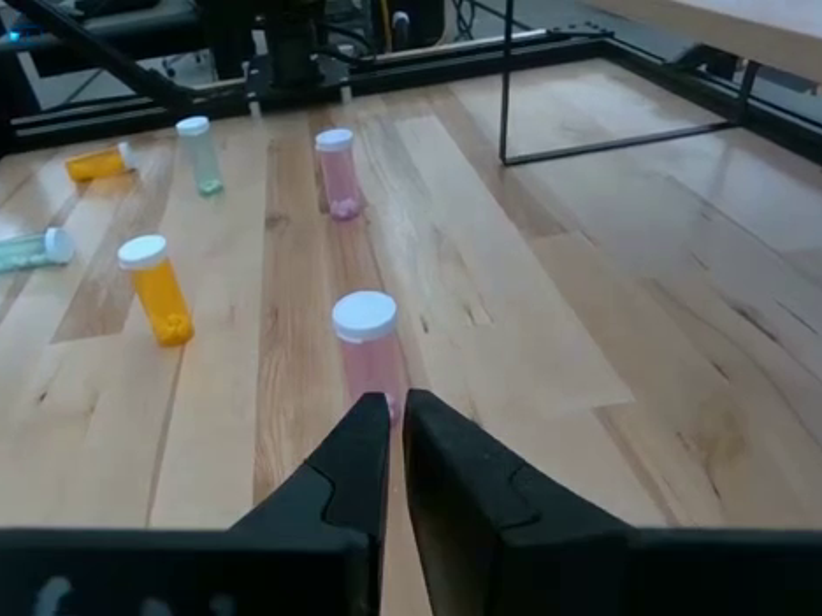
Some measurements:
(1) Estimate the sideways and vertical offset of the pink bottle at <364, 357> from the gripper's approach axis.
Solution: 0.2 cm left, 4.1 cm down.
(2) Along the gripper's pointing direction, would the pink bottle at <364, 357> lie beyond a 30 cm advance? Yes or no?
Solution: No.
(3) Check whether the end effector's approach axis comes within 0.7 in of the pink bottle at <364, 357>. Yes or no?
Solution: No.
